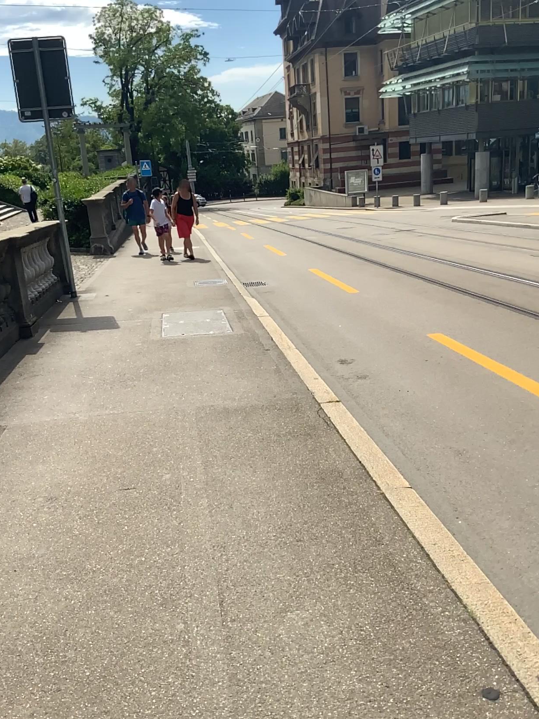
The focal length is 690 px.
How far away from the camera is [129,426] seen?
4.40 meters

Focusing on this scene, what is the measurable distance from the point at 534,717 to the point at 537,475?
1.88 metres

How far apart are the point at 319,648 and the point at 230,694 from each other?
329mm

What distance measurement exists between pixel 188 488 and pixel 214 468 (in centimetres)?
26

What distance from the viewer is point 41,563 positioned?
2.82m

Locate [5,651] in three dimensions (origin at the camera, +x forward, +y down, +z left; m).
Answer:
(2.29, 0.95, 0.86)

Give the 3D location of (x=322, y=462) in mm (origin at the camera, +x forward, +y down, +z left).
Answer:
(3706, 549, -281)

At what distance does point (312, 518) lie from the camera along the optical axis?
3.10 m

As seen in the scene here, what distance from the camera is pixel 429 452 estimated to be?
3875mm

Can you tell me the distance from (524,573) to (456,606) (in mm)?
477

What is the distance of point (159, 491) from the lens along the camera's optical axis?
135 inches

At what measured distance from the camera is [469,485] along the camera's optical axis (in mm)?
3491

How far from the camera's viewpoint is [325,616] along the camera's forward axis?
2.40m

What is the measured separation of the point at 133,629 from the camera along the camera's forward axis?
238 centimetres

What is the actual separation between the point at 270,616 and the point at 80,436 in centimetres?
221

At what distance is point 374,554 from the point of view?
2.78m

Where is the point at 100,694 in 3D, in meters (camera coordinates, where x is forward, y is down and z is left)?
(2.08, 0.99, 0.50)
